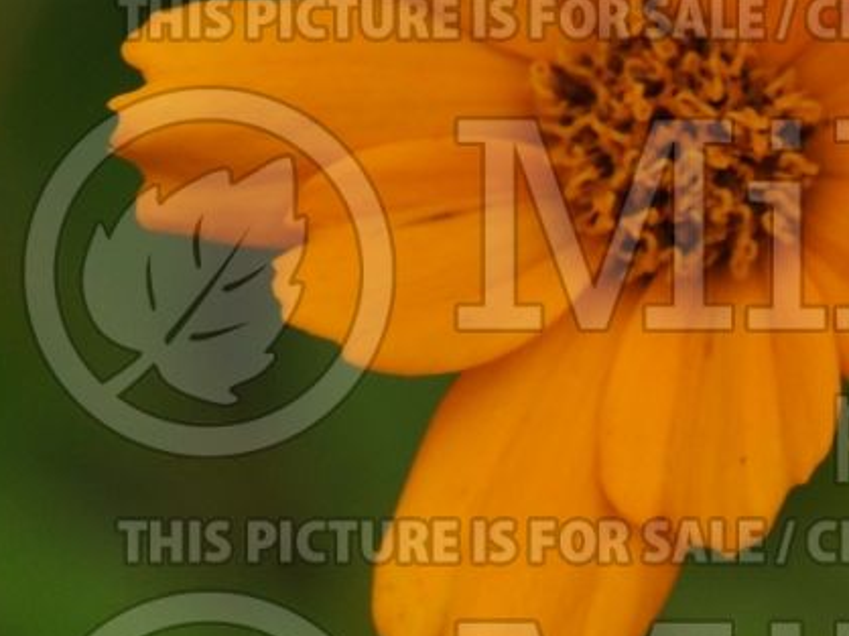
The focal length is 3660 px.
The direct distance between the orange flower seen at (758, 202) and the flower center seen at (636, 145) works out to 0.006 metres.
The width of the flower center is 0.013 metres.
